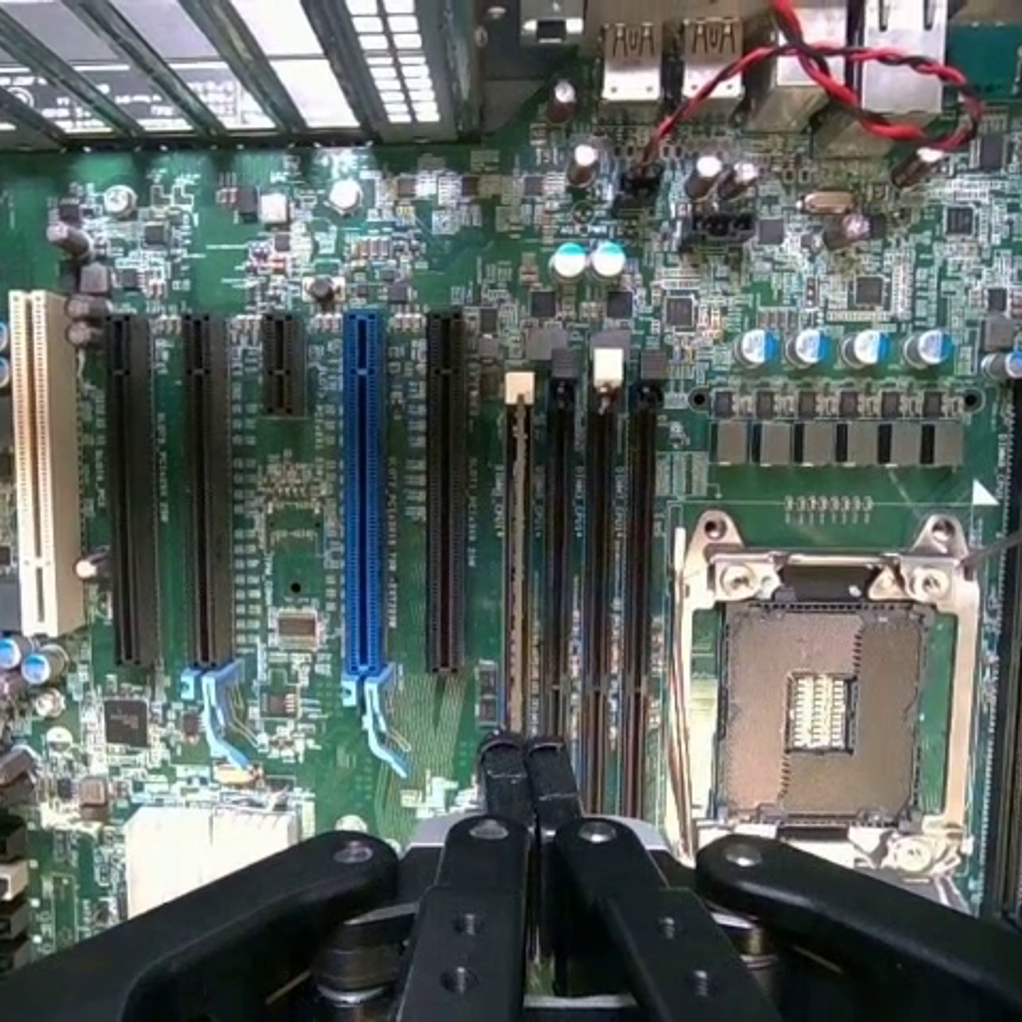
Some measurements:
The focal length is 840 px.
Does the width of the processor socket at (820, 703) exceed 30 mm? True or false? True.
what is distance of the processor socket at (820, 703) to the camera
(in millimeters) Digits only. 212
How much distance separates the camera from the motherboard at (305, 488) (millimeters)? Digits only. 217
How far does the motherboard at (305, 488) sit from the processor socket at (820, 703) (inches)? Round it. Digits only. 6
